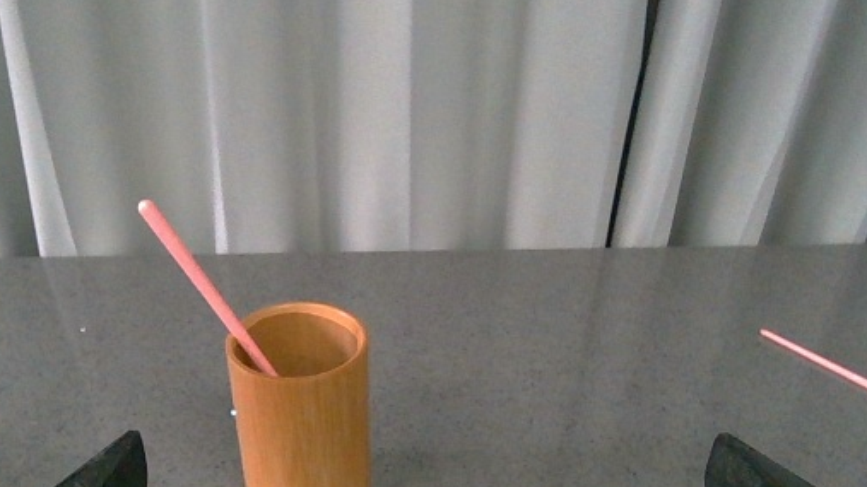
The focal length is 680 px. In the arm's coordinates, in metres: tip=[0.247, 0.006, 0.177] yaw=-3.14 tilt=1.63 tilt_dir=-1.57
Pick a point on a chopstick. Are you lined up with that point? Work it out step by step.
Chopstick: at (202, 282)
Where the gripper would land if lowered straight down: below the picture
Gap right in the picture ≈ -0.093 m
Gap up in the picture ≈ 0.242 m
Picture right, in the arm's axes = (cos(yaw), sin(yaw)) = (cos(-3.14), sin(-3.14)) = (-1.000, -0.002)
Picture up, in the arm's axes = (-sin(yaw), cos(yaw)) = (0.002, -1.000)
Move = gap right × picture right + gap up × picture up = -0.093 × (-1.000, -0.002) + 0.242 × (0.002, -1.000) = (0.093, -0.242) m
New position = tip + move = (0.247, 0.006) + (0.093, -0.242) = (0.340, -0.236) m
Distance to move = √(0.093² + (-0.242)²) = 0.259 m
Lined up (within 0.02 m)? 0.259 ≥ 0.02, so no
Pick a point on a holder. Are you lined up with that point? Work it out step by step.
Holder: at (305, 436)
Where the gripper would land if lowered straight down: below the picture
Gap right in the picture ≈ -0.040 m
Gap up in the picture ≈ 0.210 m
Picture right, in the arm's axes = (cos(yaw), sin(yaw)) = (cos(-3.14), sin(-3.14)) = (-1.000, -0.002)
Picture up, in the arm's axes = (-sin(yaw), cos(yaw)) = (0.002, -1.000)
Move = gap right × picture right + gap up × picture up = -0.040 × (-1.000, -0.002) + 0.210 × (0.002, -1.000) = (0.040, -0.210) m
New position = tip + move = (0.247, 0.006) + (0.040, -0.210) = (0.287, -0.204) m
Distance to move = √(0.040² + (-0.210)²) = 0.214 m
Lined up (within 0.02 m)? 0.214 ≥ 0.02, so no
